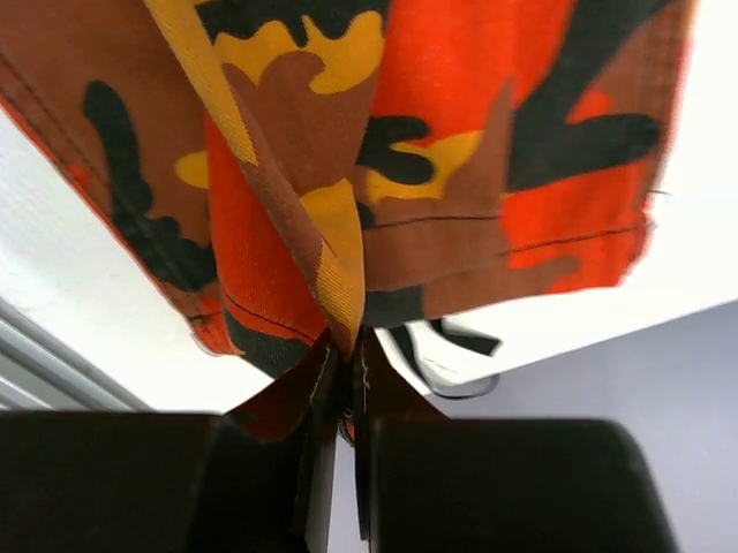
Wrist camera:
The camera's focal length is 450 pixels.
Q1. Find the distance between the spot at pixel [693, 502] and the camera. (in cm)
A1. 20.1 cm

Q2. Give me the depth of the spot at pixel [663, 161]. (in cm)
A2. 15.6 cm

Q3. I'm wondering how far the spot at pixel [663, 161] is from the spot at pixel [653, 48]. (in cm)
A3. 4.2 cm

